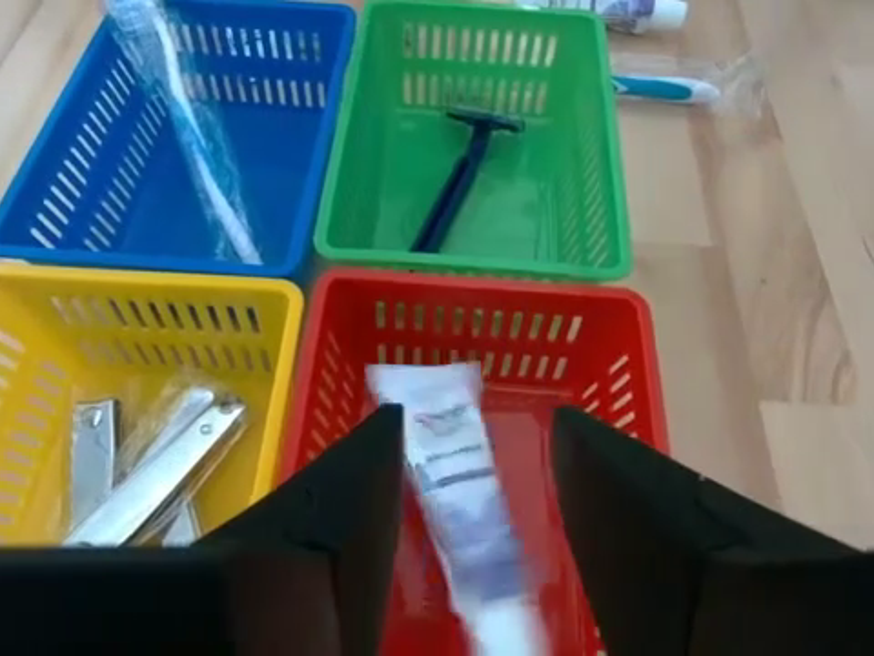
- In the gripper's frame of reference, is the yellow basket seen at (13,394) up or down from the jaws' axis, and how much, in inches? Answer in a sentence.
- In the gripper frame, the vertical correction needed to align with the yellow basket seen at (13,394) is 1.4 inches down.
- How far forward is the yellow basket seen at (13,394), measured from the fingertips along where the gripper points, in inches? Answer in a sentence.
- Projected onto the approach axis, the distance from the fingertips to the yellow basket seen at (13,394) comes to 3.5 inches.
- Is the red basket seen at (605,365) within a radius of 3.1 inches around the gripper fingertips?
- no
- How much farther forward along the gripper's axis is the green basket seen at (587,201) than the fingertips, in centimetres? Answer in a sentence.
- Along the gripper's pointing direction, the green basket seen at (587,201) lies ahead of the fingertips by 15.6 centimetres.
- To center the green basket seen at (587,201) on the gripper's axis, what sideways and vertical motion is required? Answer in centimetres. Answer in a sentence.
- The sideways and vertical offset from the gripper's axis to the green basket seen at (587,201) is 5.7 centimetres right and 2.3 centimetres up.
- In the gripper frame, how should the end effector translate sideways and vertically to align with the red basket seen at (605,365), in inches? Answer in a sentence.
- The alignment correction needed for the red basket seen at (605,365) in the tool frame is 2.1 inches right and 1.0 inches down.
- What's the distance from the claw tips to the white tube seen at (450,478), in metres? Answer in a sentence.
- The gap from the gripper tips to the white tube seen at (450,478) is around 0.078 metres.
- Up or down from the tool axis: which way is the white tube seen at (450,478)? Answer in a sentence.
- To aim directly at the white tube seen at (450,478), the end effector must shift, in its own frame, down.
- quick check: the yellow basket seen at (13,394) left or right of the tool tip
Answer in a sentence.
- In this image, the yellow basket seen at (13,394) sits on the gripper's left.
